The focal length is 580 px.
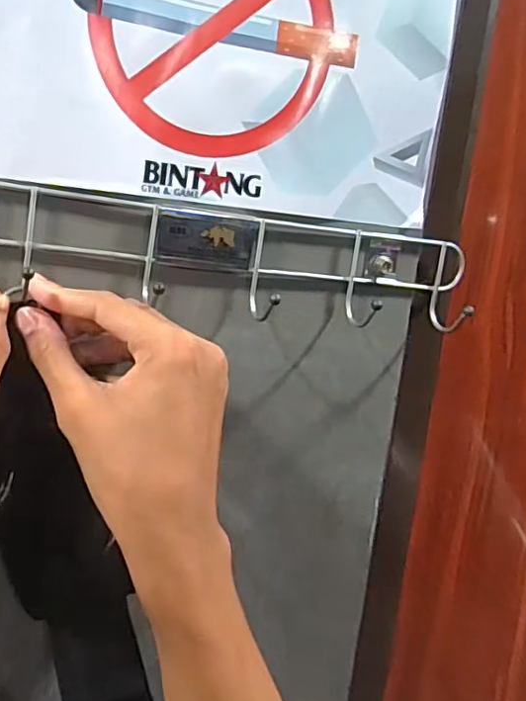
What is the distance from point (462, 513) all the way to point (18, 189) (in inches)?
17.74

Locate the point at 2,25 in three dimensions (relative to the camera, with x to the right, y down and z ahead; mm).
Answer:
(-127, -159, 251)

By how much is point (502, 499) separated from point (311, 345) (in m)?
0.279

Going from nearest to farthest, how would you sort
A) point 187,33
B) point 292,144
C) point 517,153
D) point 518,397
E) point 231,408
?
point 187,33
point 292,144
point 231,408
point 517,153
point 518,397

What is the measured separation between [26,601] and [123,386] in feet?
0.522

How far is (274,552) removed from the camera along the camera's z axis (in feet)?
1.306

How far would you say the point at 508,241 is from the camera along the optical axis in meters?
0.494

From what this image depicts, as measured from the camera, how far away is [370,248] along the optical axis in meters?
0.365

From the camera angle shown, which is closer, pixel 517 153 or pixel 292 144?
pixel 292 144

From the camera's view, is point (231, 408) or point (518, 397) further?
point (518, 397)

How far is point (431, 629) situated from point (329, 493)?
0.768ft

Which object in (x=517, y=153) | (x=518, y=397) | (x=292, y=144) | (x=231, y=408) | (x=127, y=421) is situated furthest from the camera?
(x=518, y=397)

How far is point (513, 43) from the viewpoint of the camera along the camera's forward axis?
453 mm

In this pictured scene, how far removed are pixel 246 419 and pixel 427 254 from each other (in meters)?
0.158

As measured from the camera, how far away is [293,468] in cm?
38.8

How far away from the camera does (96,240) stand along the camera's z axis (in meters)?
0.300

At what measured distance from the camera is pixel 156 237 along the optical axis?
308 mm

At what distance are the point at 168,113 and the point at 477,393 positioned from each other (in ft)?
1.164

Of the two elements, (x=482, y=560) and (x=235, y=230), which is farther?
(x=482, y=560)

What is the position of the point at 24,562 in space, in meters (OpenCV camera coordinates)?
(-0.133, 0.115, 0.330)

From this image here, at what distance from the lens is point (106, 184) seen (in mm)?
293

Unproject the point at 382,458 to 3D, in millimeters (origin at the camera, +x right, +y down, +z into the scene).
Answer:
(76, 68, 416)

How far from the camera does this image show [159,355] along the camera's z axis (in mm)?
259
